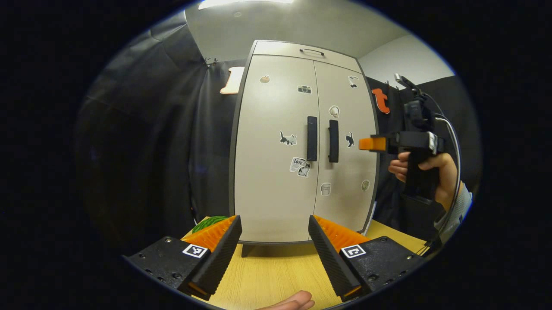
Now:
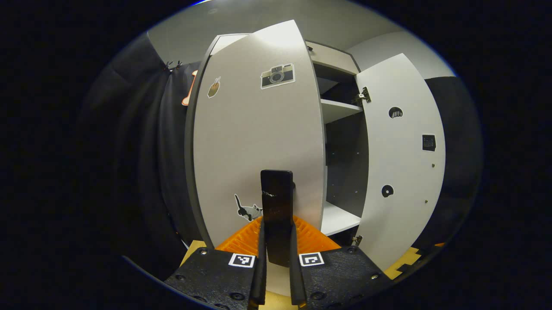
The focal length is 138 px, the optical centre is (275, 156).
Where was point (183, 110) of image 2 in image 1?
[221, 97]
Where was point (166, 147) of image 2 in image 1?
[201, 126]
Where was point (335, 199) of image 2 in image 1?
hidden
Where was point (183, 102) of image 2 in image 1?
[222, 91]
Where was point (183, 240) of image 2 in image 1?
[195, 216]
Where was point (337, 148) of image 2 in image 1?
hidden
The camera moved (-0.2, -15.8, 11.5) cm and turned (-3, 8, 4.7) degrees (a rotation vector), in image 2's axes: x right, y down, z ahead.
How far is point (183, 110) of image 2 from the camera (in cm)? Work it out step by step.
In image 1: (221, 97)
Lens distortion: too large to triangulate
Estimated depth ≈ 59.5 cm
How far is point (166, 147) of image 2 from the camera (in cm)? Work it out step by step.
In image 1: (201, 126)
Lens distortion: too large to triangulate
Estimated depth ≈ 57.9 cm
